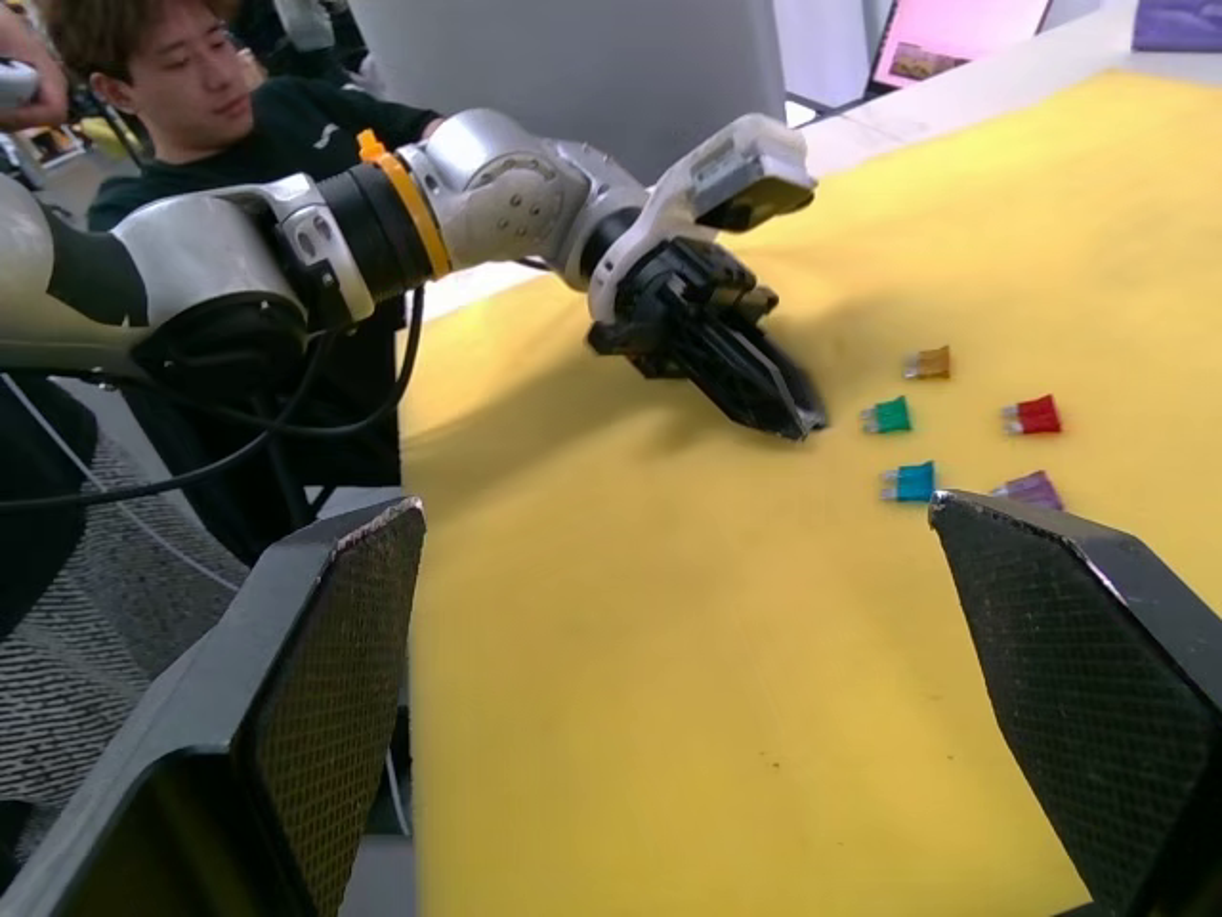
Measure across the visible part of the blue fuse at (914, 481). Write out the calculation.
Actual span ~ 1.7 cm
Edges: (884, 481), (934, 481)
Span in the image = 934 - 884 = 50 px
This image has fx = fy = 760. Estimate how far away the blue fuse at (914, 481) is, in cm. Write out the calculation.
Depth = focal length * actual span / span in the image = 760 * 1.7 / 50 = 25.8 cm
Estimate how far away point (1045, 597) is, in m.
0.08
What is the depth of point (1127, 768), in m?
0.07
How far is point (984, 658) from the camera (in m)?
0.09
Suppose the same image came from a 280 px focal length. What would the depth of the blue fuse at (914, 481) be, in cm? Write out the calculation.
Depth = focal length * actual span / span in the image = 280 * 1.7 / 50 = 9.5 cm
